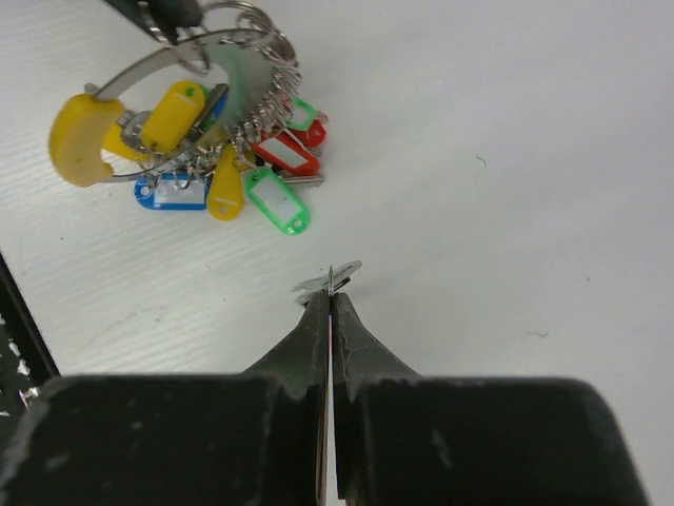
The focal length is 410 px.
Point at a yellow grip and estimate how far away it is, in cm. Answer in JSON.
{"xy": [82, 123], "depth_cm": 13.3}
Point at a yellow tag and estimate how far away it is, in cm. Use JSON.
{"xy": [166, 125], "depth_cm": 24.1}
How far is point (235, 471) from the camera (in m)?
0.030
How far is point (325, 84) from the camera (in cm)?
26.5
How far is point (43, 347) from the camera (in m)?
0.245
